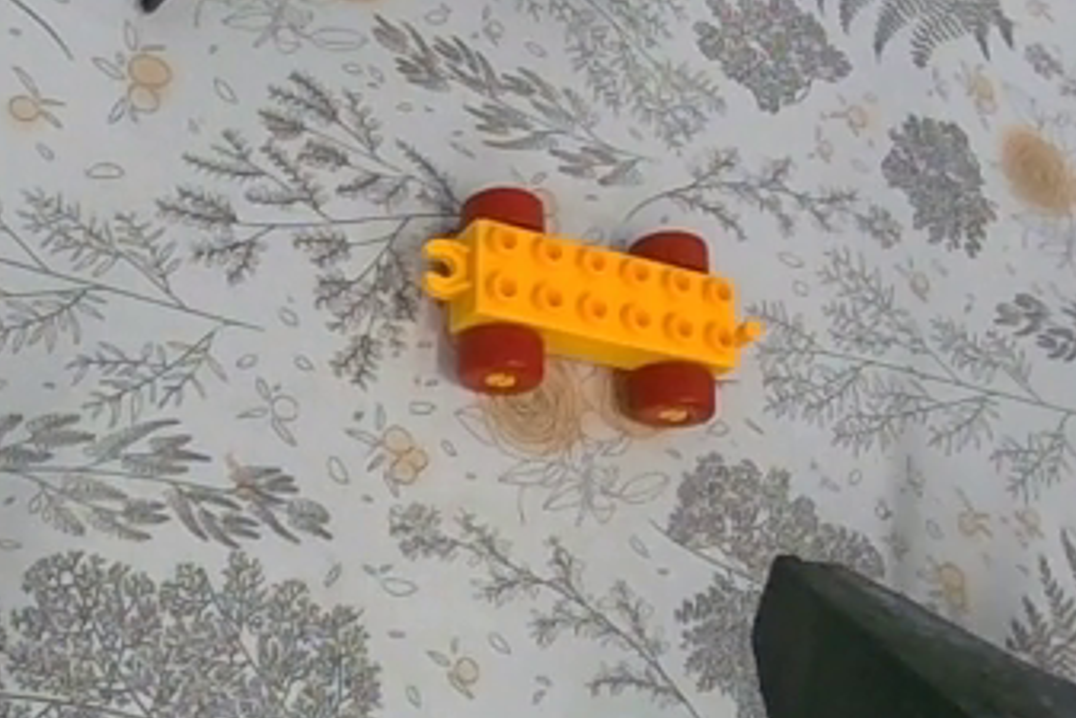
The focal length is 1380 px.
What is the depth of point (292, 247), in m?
0.426
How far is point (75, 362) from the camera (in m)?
0.386
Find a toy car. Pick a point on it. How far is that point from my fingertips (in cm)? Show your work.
Where the fingertips would meet: at (376, 593), depth ≈ 14.9 cm
Toy car: at (544, 295), depth ≈ 42.2 cm
Forward = object depth - fingertip depth = 42.2 - 14.9 = 27.3 cm
Right of the fingertips ≈ 4.8 cm
Down from the fingertips ≈ -5.7 cm
Distance = √(forward² + right² + down²) = √(27.3² + 4.8² + (-5.7)²) = 28.3 cm
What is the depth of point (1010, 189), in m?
0.577
